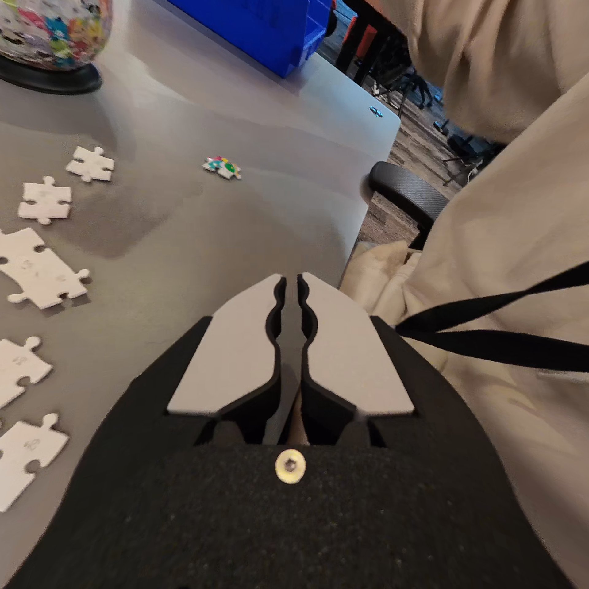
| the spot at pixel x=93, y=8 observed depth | 18.9 cm |
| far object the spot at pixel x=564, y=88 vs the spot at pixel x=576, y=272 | the spot at pixel x=564, y=88 |
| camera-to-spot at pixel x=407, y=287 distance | 29.0 cm |
